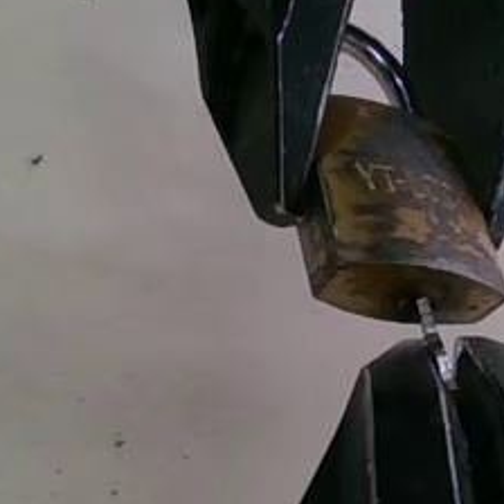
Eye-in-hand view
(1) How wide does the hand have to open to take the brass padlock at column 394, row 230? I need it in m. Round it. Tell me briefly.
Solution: My estimate is 0.02 m.
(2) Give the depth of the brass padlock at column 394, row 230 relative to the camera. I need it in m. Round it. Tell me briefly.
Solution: Roughly 0.09 m.
